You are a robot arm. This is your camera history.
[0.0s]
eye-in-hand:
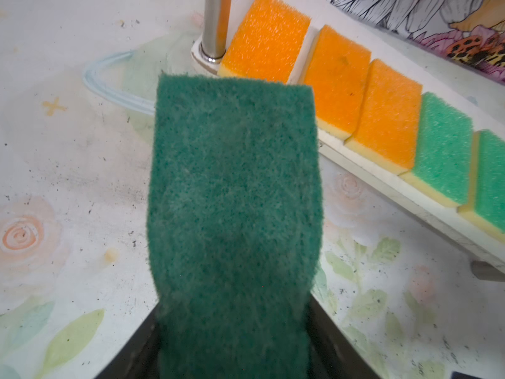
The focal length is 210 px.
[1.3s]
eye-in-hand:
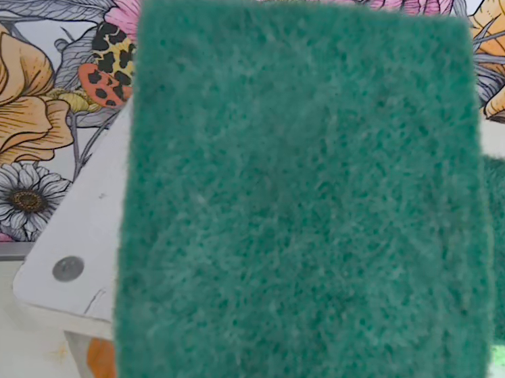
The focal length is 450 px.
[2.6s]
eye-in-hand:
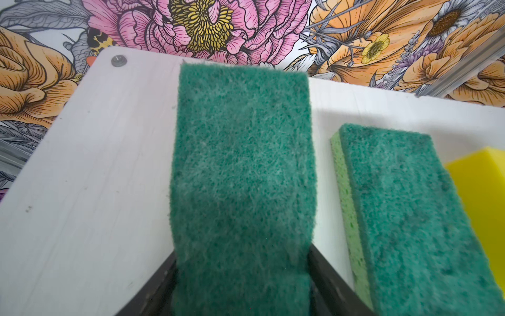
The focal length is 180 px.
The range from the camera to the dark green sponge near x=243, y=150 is 3.3 inches.
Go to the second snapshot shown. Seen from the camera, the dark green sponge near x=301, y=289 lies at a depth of 3.1 inches.
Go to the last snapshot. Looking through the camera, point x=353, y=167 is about 4.6 inches away.
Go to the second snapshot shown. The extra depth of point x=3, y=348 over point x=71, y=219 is 12.6 inches.
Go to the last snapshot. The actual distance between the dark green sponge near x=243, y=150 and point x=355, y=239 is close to 3.4 inches.
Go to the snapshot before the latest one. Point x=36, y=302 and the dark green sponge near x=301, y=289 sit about 6.4 inches from each other.
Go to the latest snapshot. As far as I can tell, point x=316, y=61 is 15.6 inches from the camera.
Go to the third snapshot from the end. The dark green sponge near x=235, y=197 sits 3.3 inches from the camera.
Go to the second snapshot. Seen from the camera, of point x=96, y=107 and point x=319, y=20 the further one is point x=96, y=107.
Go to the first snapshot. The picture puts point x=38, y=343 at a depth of 7.0 inches.
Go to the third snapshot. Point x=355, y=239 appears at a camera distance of 4.2 inches.
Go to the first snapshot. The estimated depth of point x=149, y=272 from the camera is 8.4 inches.
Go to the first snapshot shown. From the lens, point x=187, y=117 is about 3.4 inches away.
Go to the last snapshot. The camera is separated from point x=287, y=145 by 3.4 inches.
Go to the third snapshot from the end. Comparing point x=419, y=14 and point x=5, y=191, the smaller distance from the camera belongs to point x=5, y=191.
